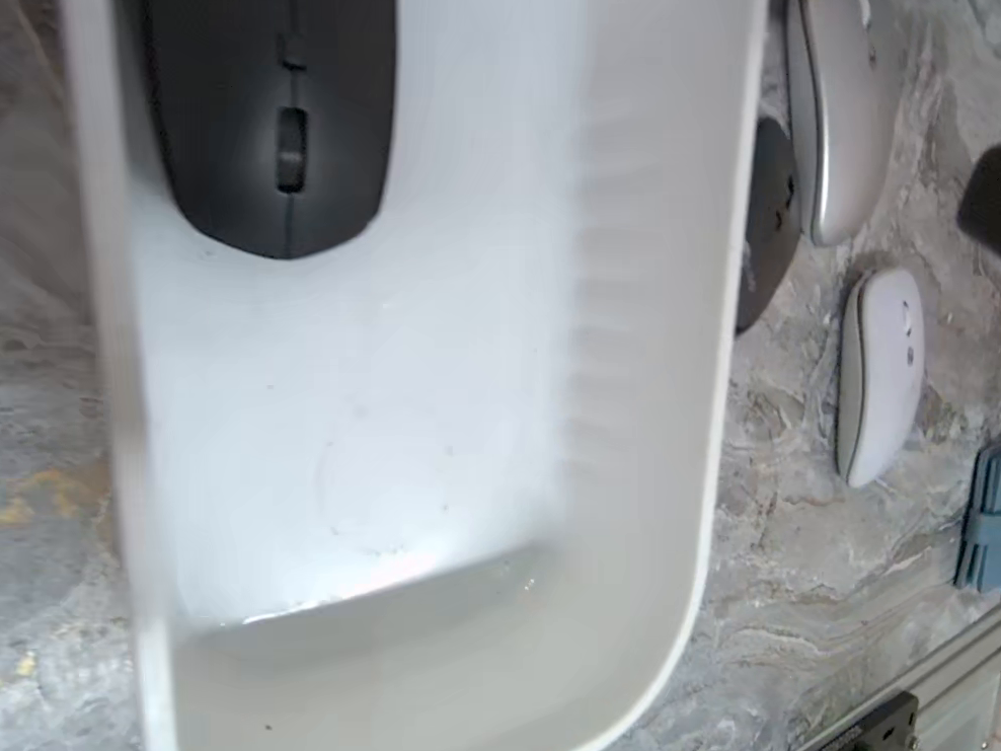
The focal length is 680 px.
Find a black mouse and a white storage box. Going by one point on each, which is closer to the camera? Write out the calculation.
Black mouse: pixel (266, 48), depth ≈ 14.4 cm
White storage box: pixel (636, 311), depth ≈ 22.2 cm
Depths: 14.4 < 22.2
Answer: black mouse
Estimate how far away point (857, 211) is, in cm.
31.0
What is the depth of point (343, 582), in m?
0.212
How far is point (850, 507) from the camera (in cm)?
40.0
